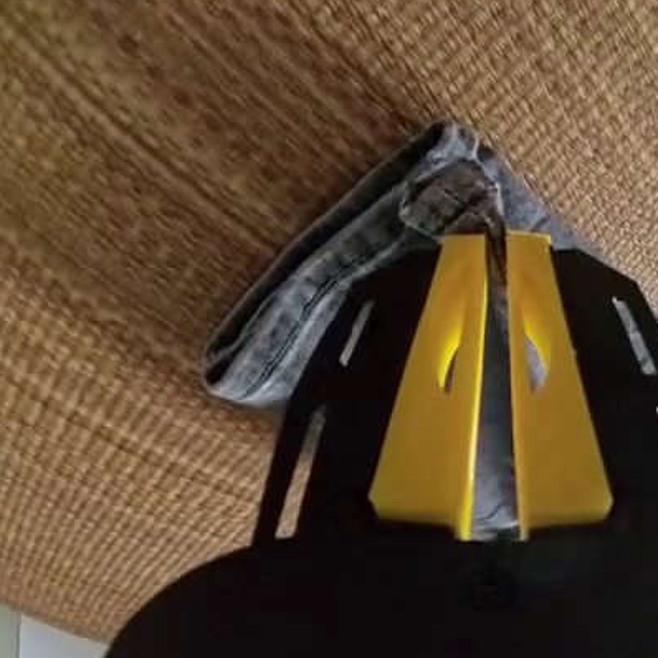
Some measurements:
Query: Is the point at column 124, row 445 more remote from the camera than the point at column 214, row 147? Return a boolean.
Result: True
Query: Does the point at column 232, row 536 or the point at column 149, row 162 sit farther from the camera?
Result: The point at column 232, row 536.
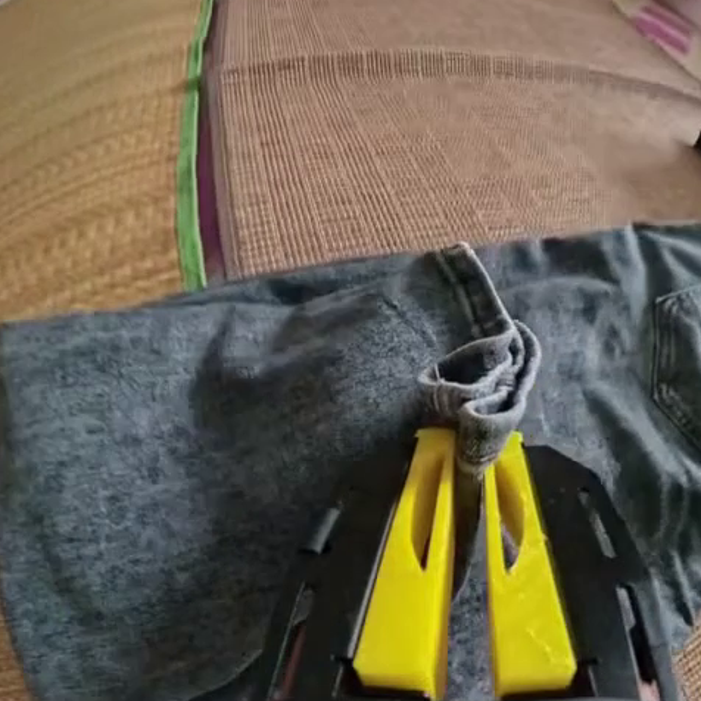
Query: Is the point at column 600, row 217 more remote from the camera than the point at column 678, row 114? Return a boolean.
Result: False
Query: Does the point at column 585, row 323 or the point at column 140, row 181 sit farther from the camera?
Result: The point at column 140, row 181.
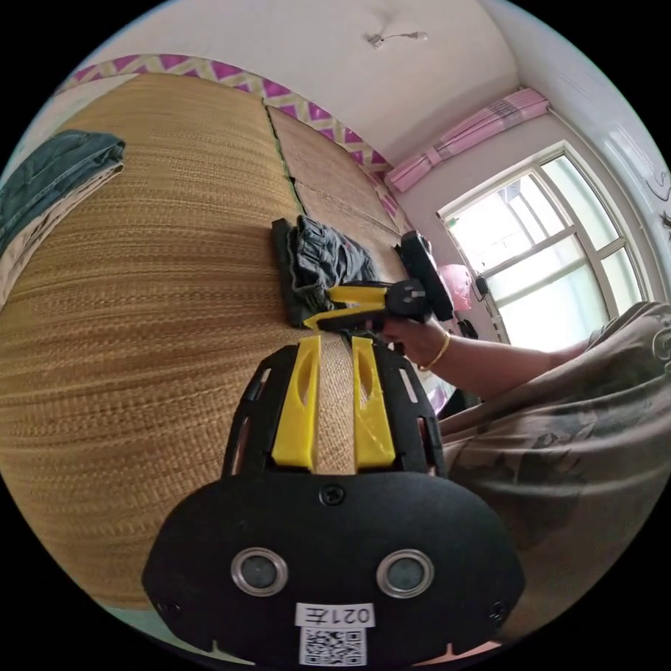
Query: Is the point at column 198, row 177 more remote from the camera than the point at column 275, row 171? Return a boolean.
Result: False
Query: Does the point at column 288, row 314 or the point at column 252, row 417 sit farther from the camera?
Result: The point at column 288, row 314.
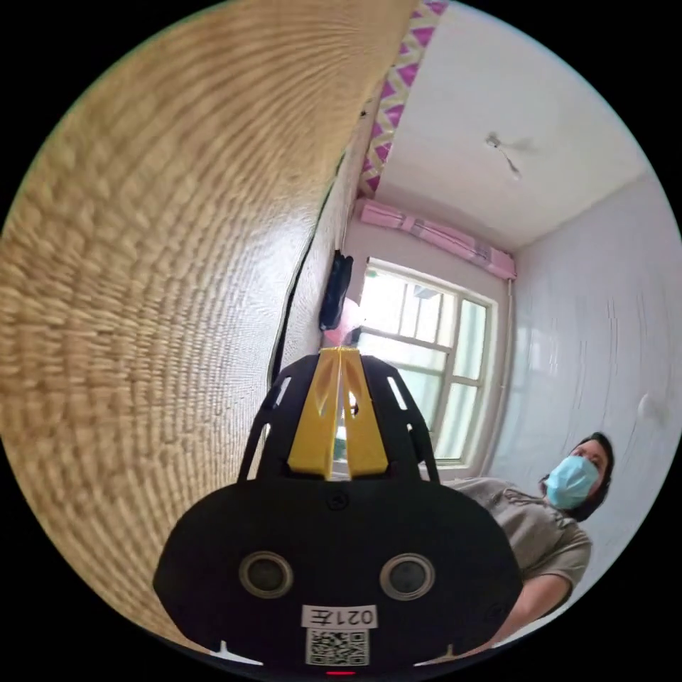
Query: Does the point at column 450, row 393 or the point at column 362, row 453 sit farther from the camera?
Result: The point at column 450, row 393.
